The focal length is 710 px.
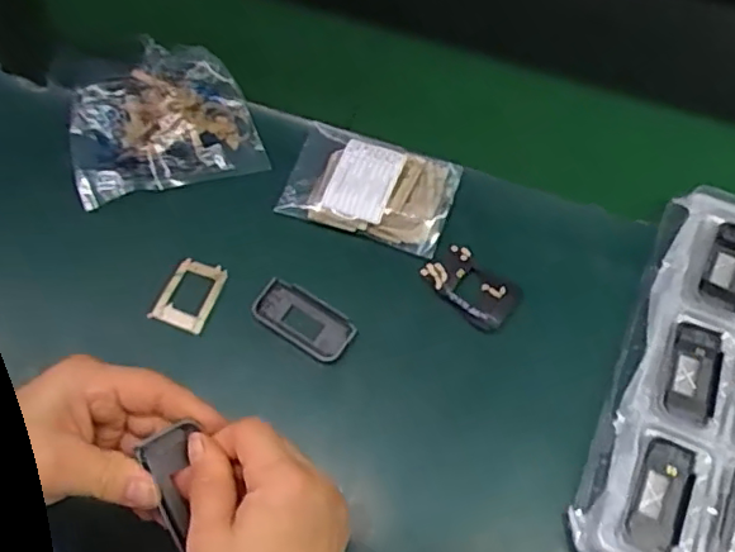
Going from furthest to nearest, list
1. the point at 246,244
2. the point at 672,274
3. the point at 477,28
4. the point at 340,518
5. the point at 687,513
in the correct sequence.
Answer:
the point at 477,28 → the point at 246,244 → the point at 672,274 → the point at 687,513 → the point at 340,518

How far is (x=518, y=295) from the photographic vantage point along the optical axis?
1.826 ft

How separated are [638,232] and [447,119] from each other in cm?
41.3

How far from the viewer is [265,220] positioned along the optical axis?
1.930ft

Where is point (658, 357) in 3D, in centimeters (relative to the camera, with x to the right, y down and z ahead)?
(21.0, 5.9, 50.9)

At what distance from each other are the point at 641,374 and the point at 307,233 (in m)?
0.278

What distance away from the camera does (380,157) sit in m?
0.581

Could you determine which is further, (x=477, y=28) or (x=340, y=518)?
(x=477, y=28)

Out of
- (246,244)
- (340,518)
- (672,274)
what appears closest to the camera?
(340,518)

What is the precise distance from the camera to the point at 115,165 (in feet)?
1.961

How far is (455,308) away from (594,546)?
7.68 inches

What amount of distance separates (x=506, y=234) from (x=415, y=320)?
3.98 inches

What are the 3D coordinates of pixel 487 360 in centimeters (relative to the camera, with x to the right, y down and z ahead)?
(9.4, 6.6, 55.4)

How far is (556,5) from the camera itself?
1071 millimetres

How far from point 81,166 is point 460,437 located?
397 mm

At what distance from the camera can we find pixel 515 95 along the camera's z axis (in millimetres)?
832

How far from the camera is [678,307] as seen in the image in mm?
526

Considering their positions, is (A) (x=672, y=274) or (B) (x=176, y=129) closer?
(A) (x=672, y=274)

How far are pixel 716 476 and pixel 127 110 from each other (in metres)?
0.536

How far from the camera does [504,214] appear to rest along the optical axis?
1.892 ft

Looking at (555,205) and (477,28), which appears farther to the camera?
(477,28)

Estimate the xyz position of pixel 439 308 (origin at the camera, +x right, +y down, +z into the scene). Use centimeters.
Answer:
(5.7, 2.6, 56.1)

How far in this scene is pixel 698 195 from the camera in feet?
1.814
